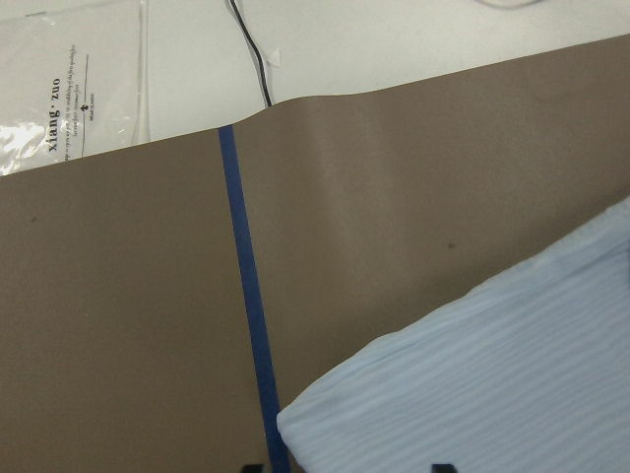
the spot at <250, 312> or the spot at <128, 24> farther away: The spot at <128, 24>
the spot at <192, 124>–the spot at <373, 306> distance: 26 centimeters
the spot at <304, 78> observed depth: 43 centimeters
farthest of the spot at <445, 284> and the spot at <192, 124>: The spot at <192, 124>
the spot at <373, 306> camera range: 26 centimeters
